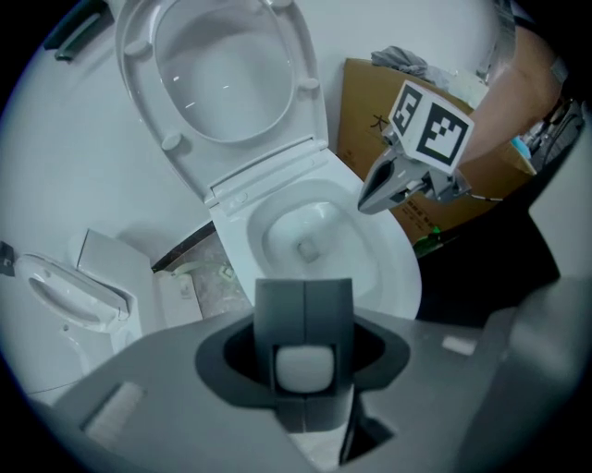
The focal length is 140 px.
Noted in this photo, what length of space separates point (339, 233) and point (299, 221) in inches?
5.45

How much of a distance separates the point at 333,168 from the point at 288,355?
15.06 inches

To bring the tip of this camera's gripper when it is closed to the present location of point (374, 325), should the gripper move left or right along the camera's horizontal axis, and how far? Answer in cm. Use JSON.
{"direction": "right", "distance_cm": 3.5}

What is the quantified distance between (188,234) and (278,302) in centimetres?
88.0

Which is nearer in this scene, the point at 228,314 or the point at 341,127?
the point at 228,314

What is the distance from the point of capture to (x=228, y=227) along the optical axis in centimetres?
30.3

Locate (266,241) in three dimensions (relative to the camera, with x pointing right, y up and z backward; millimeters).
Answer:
(-95, -19, -413)

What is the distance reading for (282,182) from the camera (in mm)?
326

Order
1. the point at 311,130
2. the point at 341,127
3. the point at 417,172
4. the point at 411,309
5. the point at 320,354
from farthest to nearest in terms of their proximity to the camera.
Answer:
the point at 341,127, the point at 311,130, the point at 411,309, the point at 417,172, the point at 320,354

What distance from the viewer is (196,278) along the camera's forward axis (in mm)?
704

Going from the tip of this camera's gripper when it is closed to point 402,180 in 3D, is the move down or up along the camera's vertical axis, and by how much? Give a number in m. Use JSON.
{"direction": "up", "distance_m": 0.122}

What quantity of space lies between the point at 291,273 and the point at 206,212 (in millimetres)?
581

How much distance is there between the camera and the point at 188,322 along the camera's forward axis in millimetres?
515

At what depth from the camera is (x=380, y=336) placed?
0.055 metres

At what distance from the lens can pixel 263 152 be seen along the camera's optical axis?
0.306 metres

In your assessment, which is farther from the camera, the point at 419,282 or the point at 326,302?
the point at 419,282

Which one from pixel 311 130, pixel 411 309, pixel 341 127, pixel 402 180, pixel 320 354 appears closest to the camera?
pixel 320 354

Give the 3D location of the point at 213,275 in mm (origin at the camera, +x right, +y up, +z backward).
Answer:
(-482, -230, -703)

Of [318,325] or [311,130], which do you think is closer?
[318,325]

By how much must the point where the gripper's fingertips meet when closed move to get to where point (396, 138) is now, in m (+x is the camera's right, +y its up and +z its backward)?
(0.116, 0.178, -0.025)

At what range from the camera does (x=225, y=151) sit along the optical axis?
25.5 cm

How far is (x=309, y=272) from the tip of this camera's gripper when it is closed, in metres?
0.383

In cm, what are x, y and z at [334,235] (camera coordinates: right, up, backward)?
(12.0, 0.1, -45.8)

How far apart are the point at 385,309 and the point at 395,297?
1.21 inches

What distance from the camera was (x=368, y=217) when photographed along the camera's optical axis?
0.288 meters

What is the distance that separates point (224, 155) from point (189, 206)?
490mm

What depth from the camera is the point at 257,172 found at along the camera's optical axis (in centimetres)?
31.7
